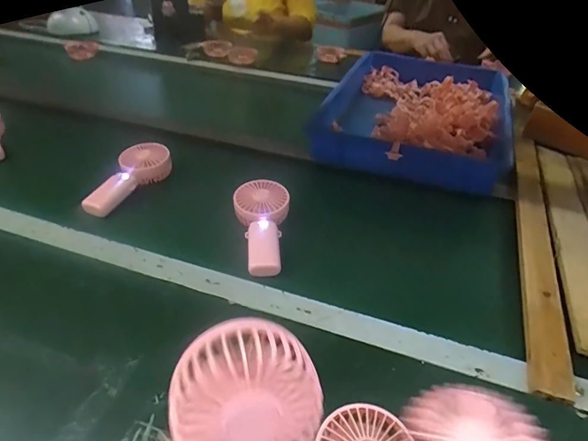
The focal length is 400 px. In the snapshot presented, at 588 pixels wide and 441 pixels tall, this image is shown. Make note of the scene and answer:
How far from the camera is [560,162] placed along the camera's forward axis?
78.8 centimetres

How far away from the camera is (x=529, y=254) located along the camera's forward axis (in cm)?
57.2

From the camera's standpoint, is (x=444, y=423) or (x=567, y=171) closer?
(x=444, y=423)

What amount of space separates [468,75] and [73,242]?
0.964 meters

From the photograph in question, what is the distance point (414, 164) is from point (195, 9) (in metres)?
1.088

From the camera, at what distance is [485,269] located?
635 millimetres

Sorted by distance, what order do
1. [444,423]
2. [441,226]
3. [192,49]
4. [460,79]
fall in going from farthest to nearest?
[192,49] → [460,79] → [441,226] → [444,423]

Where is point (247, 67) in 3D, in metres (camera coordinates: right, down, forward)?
(-0.141, -0.465, 1.226)

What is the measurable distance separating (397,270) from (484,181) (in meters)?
0.216

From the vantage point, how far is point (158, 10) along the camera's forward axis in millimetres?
1280

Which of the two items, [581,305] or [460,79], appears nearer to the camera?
[581,305]

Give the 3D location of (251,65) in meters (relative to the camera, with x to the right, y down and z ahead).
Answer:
(-0.130, -0.468, 1.223)

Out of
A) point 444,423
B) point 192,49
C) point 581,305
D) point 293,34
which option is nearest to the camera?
point 444,423

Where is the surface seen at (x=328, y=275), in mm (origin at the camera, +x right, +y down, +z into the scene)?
(54, 85, 628)

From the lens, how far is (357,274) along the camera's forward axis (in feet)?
2.087

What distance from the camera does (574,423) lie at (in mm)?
398

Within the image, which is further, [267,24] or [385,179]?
[267,24]

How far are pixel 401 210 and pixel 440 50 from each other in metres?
0.716

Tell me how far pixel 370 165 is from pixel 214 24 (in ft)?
4.068

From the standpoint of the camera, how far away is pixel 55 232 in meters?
0.589

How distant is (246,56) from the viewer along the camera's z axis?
1225 millimetres

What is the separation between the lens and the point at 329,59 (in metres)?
1.216

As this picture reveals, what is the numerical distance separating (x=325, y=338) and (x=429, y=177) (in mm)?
356
